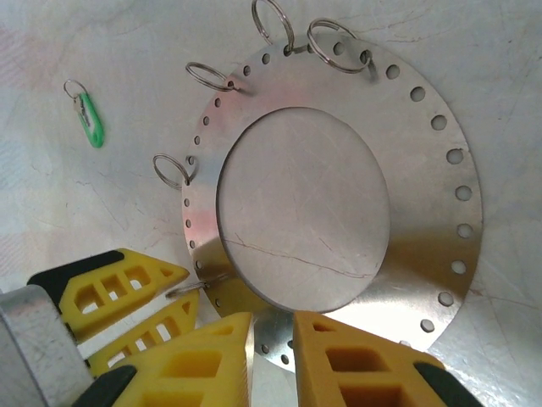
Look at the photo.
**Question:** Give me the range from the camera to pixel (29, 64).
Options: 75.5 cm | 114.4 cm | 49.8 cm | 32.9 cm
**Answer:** 32.9 cm

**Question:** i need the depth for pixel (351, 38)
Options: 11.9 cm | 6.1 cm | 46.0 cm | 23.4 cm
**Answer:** 11.9 cm

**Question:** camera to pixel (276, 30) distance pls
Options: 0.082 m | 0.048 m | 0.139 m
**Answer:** 0.139 m

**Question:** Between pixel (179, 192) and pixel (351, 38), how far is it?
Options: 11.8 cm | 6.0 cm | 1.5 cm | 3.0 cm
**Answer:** 11.8 cm

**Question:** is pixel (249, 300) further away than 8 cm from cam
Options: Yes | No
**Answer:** Yes

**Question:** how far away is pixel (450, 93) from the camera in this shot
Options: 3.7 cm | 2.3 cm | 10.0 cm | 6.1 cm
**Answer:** 10.0 cm

